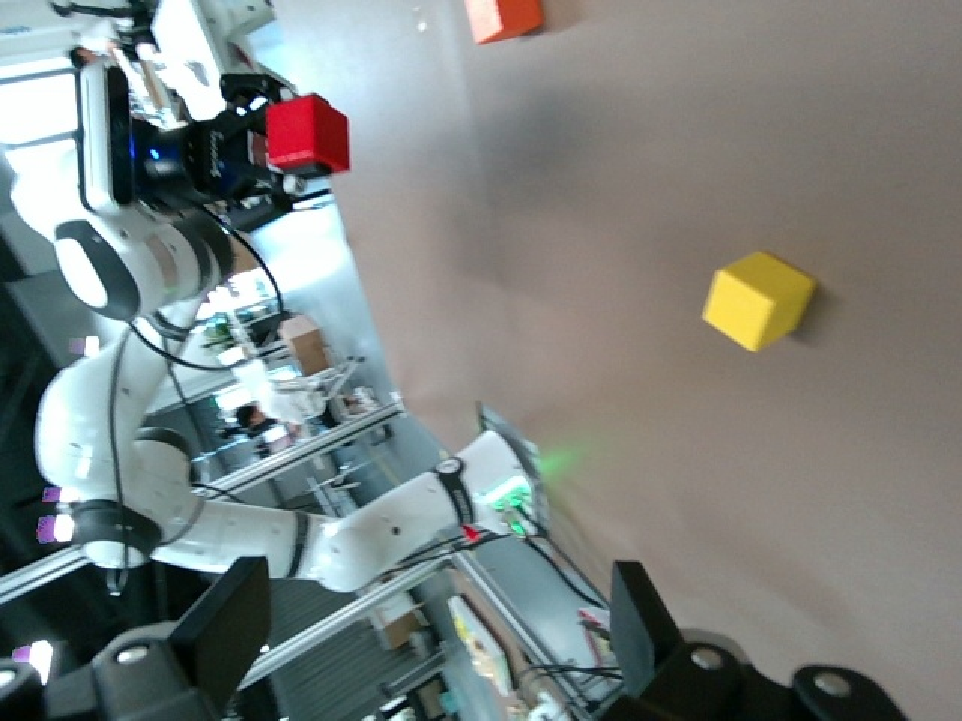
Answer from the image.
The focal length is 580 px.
**In standard pixel coordinates, does the yellow cube at [759, 296] have a larger x-coordinate than the red block at [305, 128]?**
yes

**Sorting the yellow cube at [759, 296] and the red block at [305, 128] by pixel row counted from the top, smallest first, which ends up first in the list: the red block at [305, 128] or the yellow cube at [759, 296]?**
the red block

**Which direction, right or left, would you tug the yellow cube at [759, 296] to get it farther from the middle of the image?**
right

**To push the red block at [305, 128] aside, should the gripper travel along the left or right part of the frame?**
left

